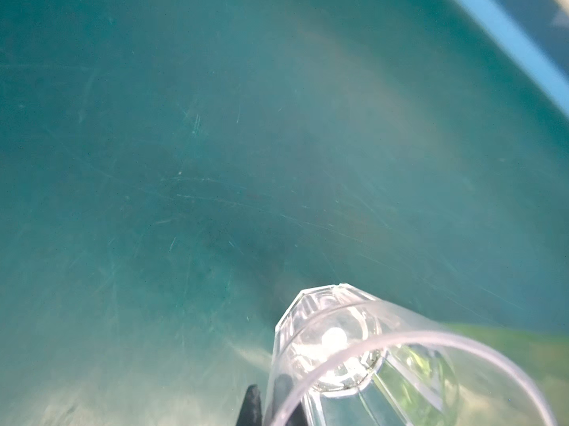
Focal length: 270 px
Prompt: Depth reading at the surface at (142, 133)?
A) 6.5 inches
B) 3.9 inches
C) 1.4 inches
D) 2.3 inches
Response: A

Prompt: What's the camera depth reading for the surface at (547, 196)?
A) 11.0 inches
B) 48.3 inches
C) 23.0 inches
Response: A

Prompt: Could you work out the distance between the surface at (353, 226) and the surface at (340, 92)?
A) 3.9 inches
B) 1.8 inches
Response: A

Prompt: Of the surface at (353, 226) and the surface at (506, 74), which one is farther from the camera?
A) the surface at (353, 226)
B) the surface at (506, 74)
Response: B

